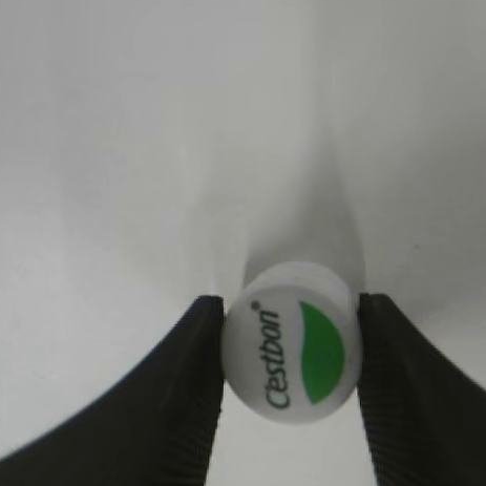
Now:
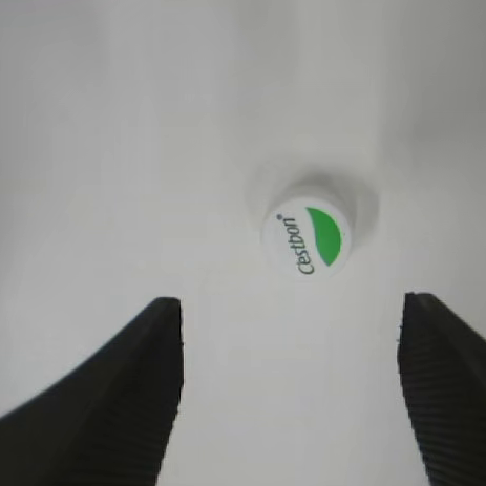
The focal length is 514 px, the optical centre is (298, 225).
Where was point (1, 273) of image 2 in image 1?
out of view
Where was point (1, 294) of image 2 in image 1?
out of view
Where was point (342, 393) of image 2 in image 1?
out of view
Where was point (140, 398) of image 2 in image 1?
on the gripper
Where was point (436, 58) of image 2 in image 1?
[463, 66]
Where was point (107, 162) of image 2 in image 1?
out of view
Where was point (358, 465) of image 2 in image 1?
out of view
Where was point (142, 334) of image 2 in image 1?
on the gripper
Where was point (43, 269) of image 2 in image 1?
out of view
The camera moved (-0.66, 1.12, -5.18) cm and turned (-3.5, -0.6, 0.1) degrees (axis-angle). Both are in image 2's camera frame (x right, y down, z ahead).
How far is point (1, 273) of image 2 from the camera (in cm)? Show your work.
Match in image 1: out of view, so can't triangulate
Estimated depth ≈ 20.2 cm
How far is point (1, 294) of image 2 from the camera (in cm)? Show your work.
Match in image 1: out of view, so can't triangulate
Estimated depth ≈ 20.5 cm
